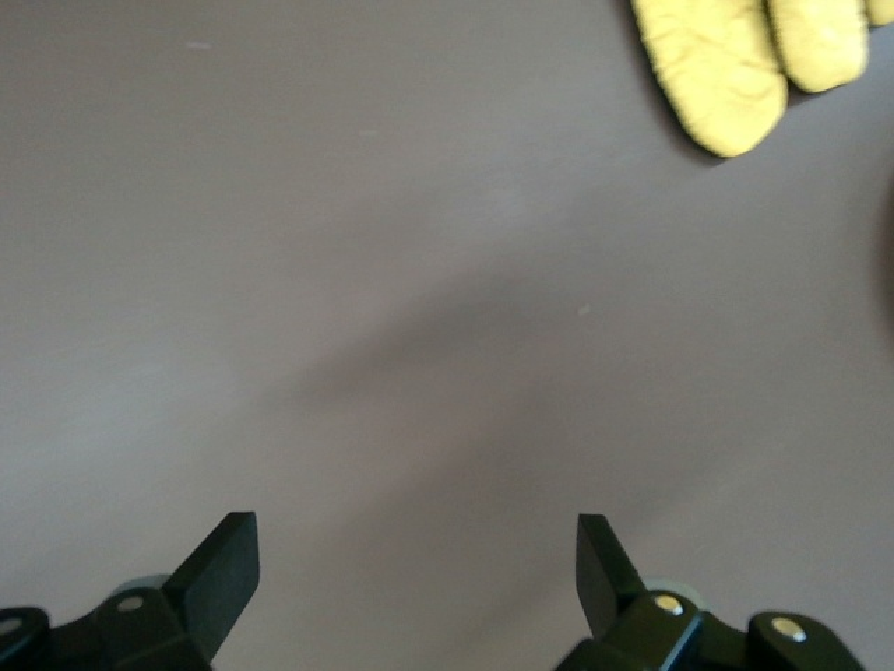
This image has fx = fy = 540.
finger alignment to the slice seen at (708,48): 18.7 cm right, then 24.5 cm up
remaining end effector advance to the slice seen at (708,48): 22.7 cm
